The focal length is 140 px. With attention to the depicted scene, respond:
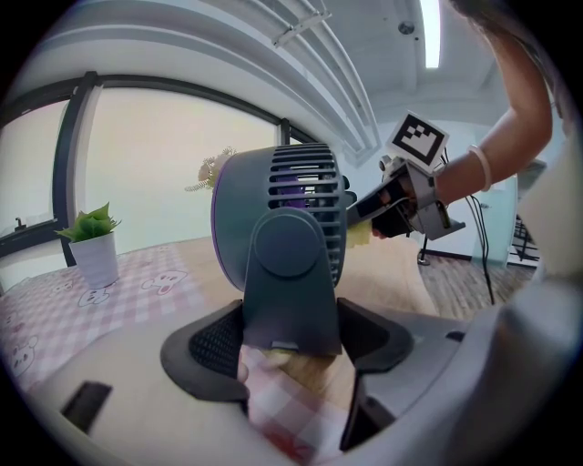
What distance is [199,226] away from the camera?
0.859 metres

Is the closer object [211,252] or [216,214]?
[216,214]

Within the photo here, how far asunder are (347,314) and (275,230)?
0.077 m

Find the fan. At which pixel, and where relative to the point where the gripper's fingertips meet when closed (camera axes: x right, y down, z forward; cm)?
[284, 223], offset (-1.2, -5.9, -3.2)

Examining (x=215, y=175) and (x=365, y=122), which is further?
(x=365, y=122)

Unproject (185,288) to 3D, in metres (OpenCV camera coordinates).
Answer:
(-0.172, 0.092, 0.181)

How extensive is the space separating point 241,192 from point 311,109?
167.2 centimetres

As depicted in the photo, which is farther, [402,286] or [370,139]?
[370,139]

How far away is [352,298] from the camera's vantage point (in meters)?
0.170

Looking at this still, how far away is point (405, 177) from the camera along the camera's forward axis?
5.33 inches

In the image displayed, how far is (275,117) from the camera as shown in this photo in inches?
45.86

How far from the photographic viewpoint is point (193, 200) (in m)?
0.811

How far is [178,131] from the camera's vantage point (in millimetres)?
638

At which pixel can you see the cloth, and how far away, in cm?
(359, 232), 20.1 cm

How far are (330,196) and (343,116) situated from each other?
2.069 meters

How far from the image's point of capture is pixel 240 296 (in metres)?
0.178

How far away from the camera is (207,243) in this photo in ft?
1.454

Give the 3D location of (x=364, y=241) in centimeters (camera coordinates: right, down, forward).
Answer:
(12.1, 1.5, 21.0)

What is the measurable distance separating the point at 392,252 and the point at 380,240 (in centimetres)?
13.2
